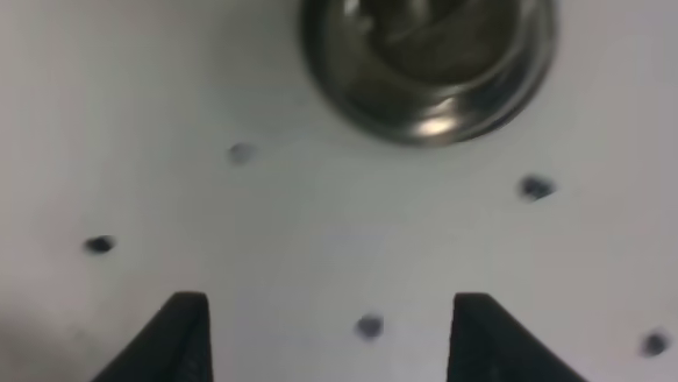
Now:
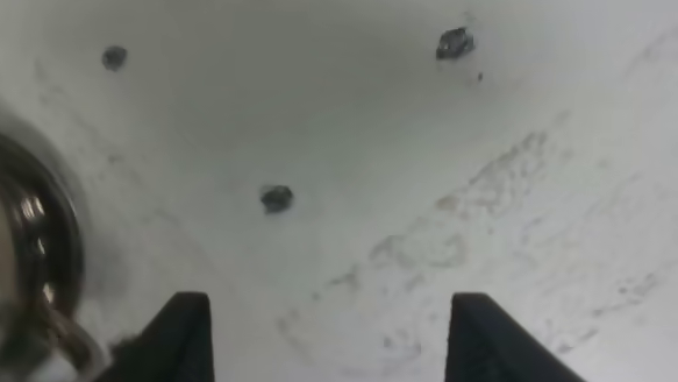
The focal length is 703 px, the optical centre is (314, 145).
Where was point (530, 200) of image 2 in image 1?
out of view
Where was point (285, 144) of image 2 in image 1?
out of view
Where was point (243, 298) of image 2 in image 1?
out of view
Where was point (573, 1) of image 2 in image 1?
out of view
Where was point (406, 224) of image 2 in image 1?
out of view
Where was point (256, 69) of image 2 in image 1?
out of view
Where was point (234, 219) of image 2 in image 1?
out of view
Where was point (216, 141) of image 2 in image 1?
out of view
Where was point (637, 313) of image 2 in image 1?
out of view
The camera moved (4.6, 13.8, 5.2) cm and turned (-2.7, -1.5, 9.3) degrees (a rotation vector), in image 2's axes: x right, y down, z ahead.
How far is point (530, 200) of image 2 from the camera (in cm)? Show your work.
Same point in image 1: out of view, so can't triangulate
Depth ≈ 22.4 cm
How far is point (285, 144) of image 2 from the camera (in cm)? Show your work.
Same point in image 1: out of view, so can't triangulate
Depth ≈ 23.5 cm
